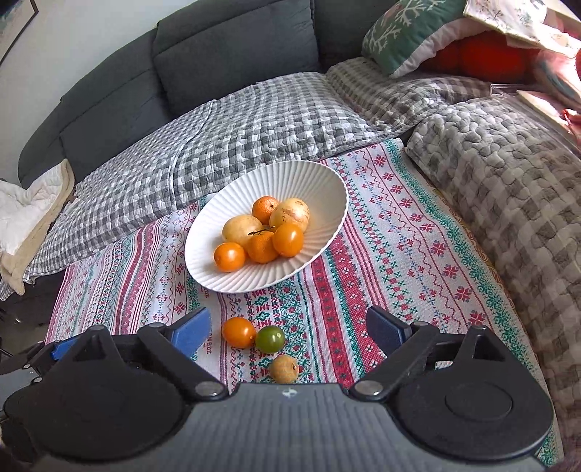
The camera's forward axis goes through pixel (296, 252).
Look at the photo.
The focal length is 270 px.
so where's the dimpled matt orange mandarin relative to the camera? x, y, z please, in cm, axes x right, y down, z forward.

-2.8, -4.7, 32.8

